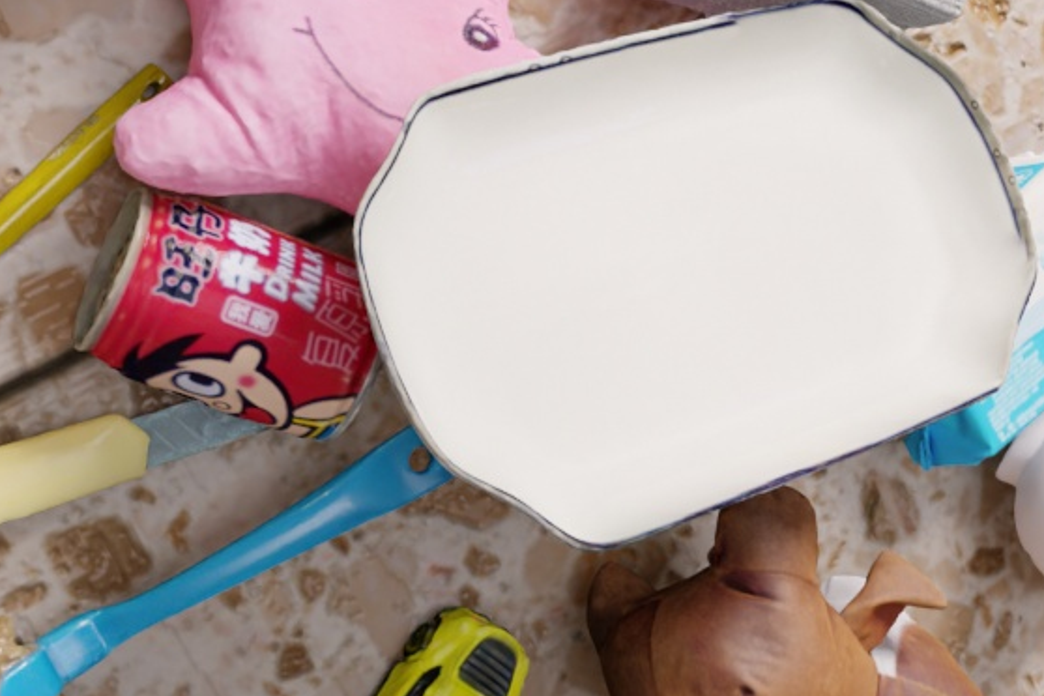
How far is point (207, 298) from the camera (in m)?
0.566
